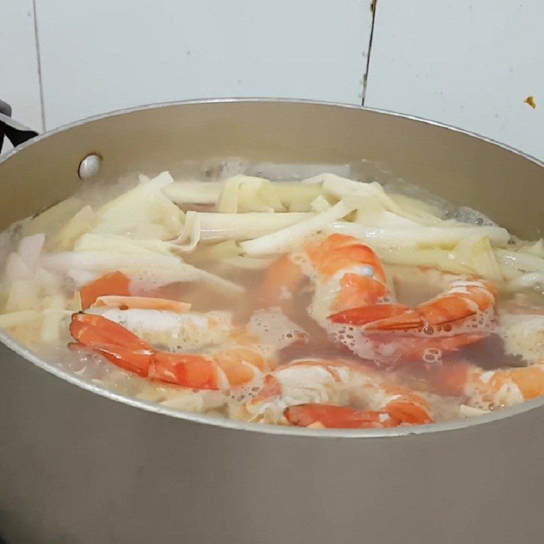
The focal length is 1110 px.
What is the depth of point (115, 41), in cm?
67.4
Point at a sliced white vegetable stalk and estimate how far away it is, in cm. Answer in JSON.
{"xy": [136, 267], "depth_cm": 54.3}
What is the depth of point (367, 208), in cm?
59.2
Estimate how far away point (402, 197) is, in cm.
61.8
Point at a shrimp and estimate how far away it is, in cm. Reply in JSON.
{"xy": [170, 364], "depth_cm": 44.2}
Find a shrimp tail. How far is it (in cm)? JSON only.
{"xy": [358, 415], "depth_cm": 40.5}
